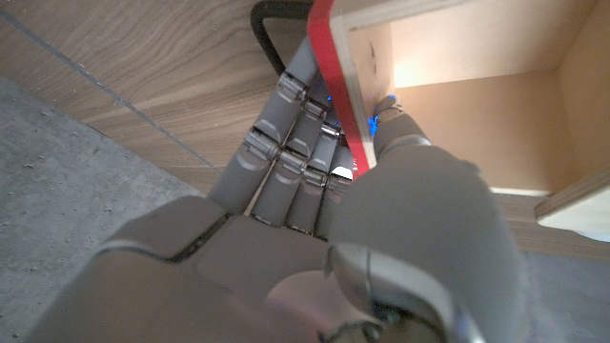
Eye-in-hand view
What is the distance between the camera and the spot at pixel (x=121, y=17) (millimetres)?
211 millimeters
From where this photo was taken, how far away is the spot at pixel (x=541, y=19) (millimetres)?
121 millimeters
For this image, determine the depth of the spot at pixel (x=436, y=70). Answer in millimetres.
155 millimeters
